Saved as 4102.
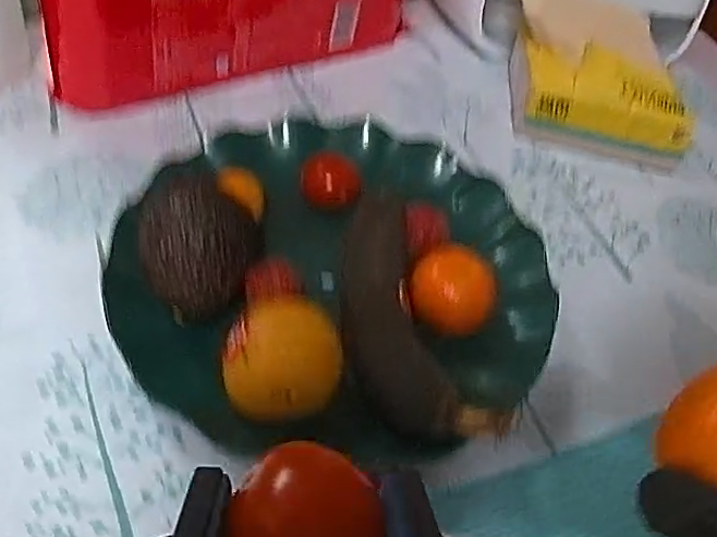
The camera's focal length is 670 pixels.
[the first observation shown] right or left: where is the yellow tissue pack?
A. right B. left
A
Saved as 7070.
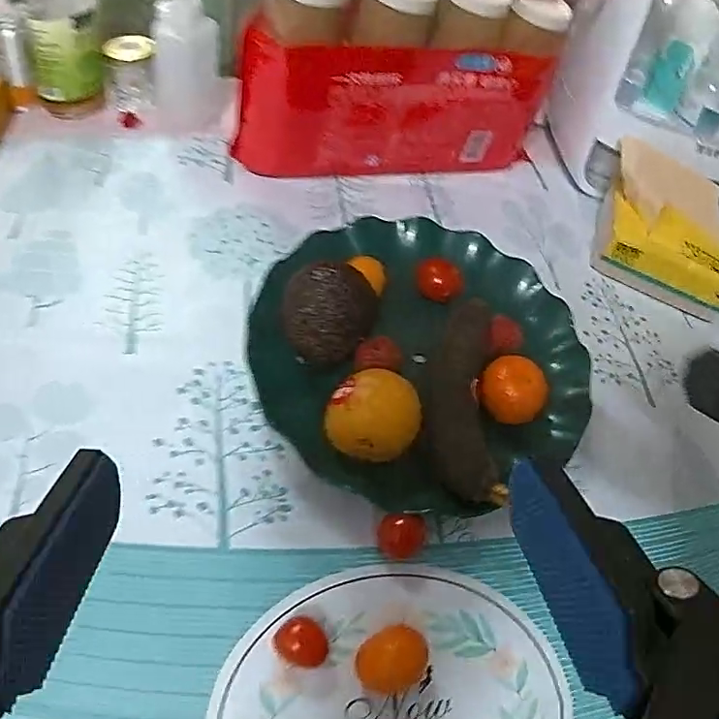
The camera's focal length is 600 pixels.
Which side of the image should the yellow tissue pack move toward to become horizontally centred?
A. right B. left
B
